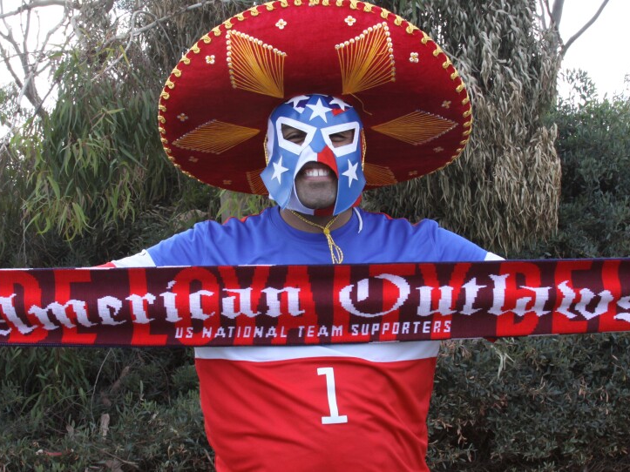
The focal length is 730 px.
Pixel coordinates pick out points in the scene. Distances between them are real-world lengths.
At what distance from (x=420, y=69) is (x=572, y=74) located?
5.64m

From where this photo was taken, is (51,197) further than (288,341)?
Yes

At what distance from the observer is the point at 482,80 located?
5.80 meters

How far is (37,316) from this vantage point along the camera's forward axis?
237 cm

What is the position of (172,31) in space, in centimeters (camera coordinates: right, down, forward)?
(-116, -168, 596)

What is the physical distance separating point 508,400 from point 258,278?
301 cm

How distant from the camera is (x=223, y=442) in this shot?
2246mm

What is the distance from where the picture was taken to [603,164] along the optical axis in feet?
22.5

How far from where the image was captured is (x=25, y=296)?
2.37 meters

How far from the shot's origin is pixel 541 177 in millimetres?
5836

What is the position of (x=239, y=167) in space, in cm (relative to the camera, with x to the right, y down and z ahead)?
(-29, -26, 274)

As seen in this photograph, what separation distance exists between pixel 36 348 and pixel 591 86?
577cm

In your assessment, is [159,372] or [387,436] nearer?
[387,436]

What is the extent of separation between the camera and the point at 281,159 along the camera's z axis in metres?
2.32

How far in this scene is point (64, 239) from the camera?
19.5ft

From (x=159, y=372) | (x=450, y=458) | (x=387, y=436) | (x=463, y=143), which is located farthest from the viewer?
(x=159, y=372)

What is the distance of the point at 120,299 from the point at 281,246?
0.55 metres

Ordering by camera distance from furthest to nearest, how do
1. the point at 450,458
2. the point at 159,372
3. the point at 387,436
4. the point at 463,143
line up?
the point at 159,372, the point at 450,458, the point at 463,143, the point at 387,436

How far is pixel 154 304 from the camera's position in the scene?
2.36 m

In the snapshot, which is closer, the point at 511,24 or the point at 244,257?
the point at 244,257

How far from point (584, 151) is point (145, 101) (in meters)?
4.21

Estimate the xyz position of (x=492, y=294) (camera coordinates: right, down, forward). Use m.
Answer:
(0.61, 0.20, 2.47)

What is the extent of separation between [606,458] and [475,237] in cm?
196
